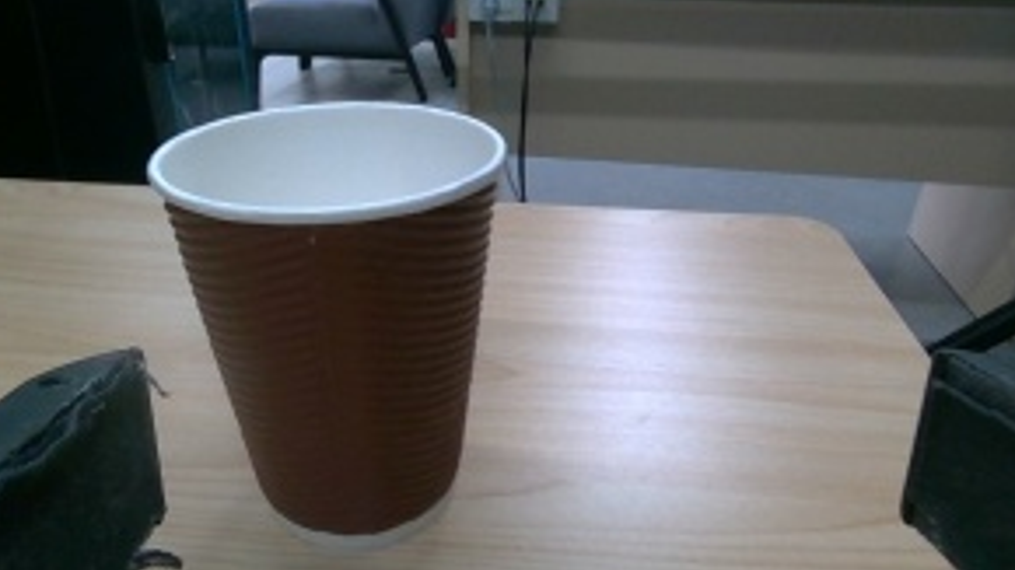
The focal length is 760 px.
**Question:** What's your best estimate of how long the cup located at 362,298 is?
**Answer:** approximately 123 millimeters

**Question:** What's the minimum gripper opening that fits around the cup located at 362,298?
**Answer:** approximately 70 millimeters

